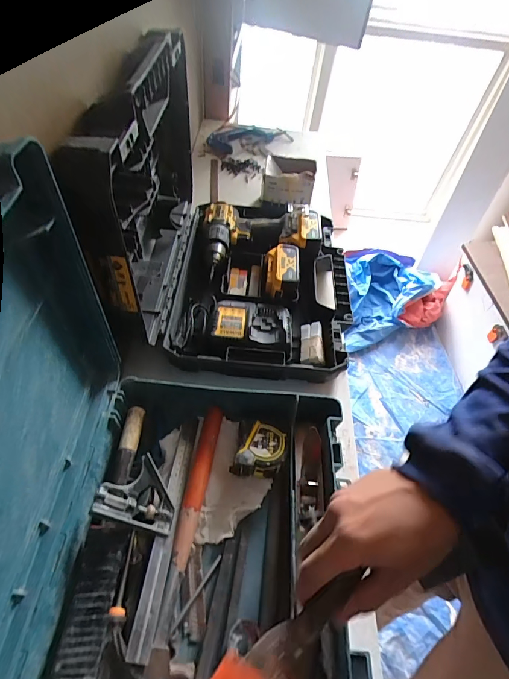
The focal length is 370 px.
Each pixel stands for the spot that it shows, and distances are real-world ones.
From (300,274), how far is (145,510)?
0.493 m

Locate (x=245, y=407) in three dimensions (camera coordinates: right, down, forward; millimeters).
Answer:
(-14, 106, 574)

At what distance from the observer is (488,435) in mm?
285

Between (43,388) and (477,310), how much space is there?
1742 millimetres

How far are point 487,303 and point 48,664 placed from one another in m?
1.593

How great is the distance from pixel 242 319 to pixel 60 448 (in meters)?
0.354

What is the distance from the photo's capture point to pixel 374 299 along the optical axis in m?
1.836

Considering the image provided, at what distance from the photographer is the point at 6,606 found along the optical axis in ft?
1.132

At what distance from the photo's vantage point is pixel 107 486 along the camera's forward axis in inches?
18.09

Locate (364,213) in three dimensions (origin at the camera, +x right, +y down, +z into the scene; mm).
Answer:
(705, -809, 2366)

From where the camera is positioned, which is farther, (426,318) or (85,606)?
(426,318)

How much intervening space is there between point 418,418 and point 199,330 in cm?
115.0

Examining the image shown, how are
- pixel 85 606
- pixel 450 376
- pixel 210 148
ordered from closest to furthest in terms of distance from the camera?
pixel 85 606
pixel 210 148
pixel 450 376

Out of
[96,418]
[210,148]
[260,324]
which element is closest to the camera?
[96,418]

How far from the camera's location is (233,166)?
1111 millimetres

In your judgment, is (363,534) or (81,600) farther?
(81,600)

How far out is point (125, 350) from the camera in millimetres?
615

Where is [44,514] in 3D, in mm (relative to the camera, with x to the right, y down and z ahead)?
(-227, 188, 398)

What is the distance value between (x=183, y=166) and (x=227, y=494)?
65.7cm

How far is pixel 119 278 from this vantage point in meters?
0.463

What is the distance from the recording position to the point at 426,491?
0.908 ft

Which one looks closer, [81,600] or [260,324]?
[81,600]

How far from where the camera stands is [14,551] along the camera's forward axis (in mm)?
349
